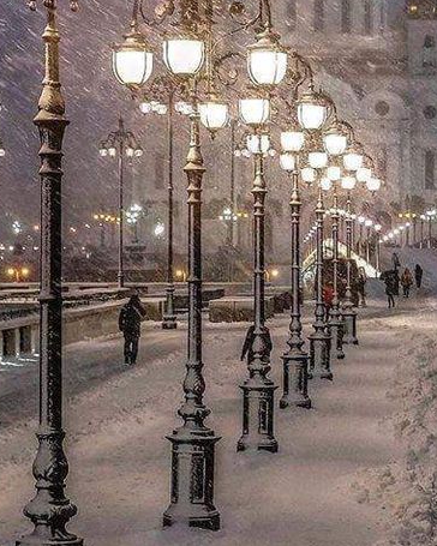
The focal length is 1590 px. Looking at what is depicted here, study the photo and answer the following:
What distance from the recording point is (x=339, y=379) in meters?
29.7

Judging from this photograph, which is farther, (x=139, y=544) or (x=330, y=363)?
(x=330, y=363)

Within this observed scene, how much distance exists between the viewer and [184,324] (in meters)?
50.2

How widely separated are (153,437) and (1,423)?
10.5 feet

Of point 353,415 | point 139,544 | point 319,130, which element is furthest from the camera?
point 319,130

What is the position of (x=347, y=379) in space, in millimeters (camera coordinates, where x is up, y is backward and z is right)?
(-1986, -29631, 2398)

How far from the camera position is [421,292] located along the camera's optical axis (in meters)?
74.5

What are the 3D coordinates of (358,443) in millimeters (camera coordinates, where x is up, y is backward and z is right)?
(-2063, -19321, 1693)

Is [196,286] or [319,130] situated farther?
[319,130]

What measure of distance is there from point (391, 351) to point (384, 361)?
11.4 ft

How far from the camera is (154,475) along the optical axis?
55.8 feet

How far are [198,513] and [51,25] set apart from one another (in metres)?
5.28

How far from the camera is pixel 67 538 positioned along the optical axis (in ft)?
30.8

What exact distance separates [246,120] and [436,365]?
1340cm

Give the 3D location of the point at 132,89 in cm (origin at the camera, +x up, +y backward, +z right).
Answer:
(158, -1370, -74)

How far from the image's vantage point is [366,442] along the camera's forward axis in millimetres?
19394

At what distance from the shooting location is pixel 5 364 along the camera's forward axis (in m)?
33.1

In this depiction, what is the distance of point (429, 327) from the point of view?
47380 mm

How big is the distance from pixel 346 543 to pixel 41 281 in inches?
167

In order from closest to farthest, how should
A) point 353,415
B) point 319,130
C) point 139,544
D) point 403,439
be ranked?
point 139,544, point 403,439, point 353,415, point 319,130

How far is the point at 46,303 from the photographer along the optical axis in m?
9.66

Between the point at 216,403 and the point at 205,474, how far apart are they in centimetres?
1106

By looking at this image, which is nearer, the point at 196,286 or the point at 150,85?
the point at 196,286
